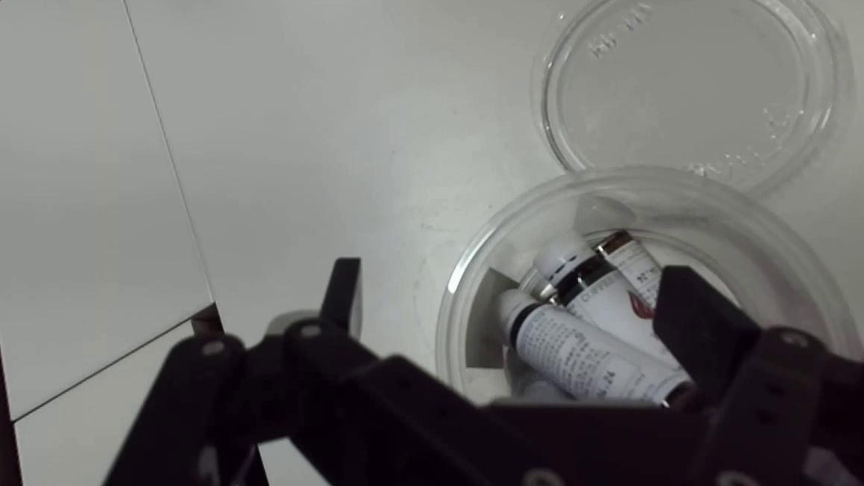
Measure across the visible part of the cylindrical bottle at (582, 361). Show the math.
Actual span ≈ 2.4 cm
Edges: (567, 391), (599, 329)
Span in pixels = √((599 − 567)² + (391 − 329)²) = 70 px
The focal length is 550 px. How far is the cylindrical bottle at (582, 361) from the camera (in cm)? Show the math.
Depth = focal length × actual span ÷ span in pixels = 550 × 2.4 ÷ 70 = 18.9 cm
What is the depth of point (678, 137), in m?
0.24
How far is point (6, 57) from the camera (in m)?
0.44
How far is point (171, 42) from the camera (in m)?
0.38
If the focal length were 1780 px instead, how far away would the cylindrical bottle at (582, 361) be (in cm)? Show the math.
Depth = focal length × actual span ÷ span in pixels = 1780 × 2.4 ÷ 70 = 61.0 cm
